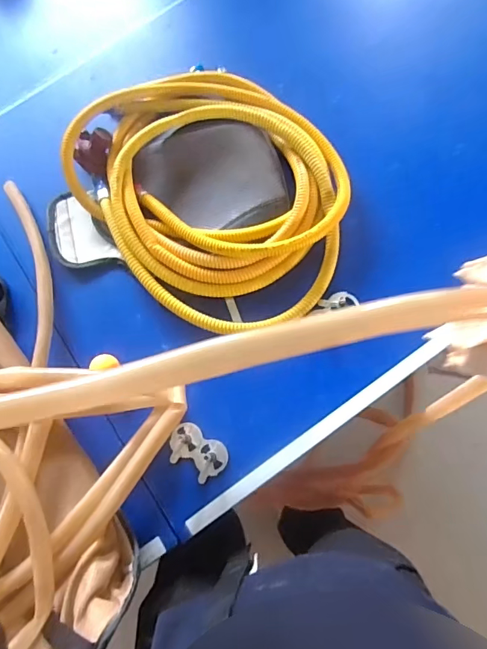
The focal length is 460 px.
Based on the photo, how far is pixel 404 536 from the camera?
139.7 centimetres

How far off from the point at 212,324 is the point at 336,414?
20.5 cm

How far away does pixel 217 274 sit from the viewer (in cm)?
63.4

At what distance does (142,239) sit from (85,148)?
172 mm

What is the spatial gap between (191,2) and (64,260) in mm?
558

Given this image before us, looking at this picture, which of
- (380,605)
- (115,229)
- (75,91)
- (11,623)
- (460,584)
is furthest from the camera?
(460,584)

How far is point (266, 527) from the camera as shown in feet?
4.005

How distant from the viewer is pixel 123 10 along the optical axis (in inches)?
33.88

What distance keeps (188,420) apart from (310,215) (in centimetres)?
32.5

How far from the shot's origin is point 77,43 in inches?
32.50

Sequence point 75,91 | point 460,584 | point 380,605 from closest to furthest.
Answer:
1. point 380,605
2. point 75,91
3. point 460,584

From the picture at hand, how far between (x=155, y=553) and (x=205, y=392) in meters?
0.205

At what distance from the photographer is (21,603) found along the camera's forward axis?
21.08 inches

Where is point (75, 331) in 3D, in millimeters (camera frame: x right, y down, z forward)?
(-242, 9, 656)

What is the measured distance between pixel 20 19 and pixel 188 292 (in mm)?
686

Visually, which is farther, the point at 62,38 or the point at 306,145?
the point at 62,38

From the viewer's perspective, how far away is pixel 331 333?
0.300 meters

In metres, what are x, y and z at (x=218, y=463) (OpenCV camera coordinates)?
(-0.032, 0.178, 0.590)

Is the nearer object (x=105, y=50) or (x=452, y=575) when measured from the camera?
(x=105, y=50)

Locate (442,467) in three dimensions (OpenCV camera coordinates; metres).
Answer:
(0.572, 0.412, 1.332)

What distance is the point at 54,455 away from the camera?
0.565m

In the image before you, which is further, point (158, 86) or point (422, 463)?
point (422, 463)

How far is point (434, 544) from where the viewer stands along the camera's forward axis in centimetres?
136.4
